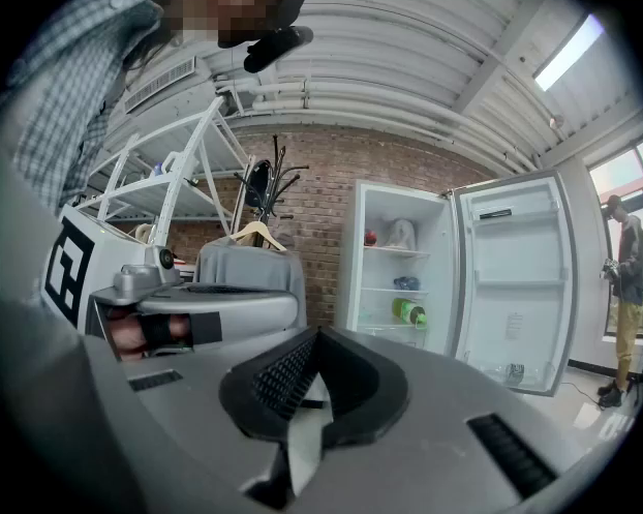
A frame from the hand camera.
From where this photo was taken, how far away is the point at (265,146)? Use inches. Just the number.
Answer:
49.5
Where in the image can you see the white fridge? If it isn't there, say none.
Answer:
(401,271)
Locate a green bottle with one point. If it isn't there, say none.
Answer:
(409,311)
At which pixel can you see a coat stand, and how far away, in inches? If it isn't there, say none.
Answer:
(269,188), 28.4 inches
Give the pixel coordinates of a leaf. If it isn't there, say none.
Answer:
none
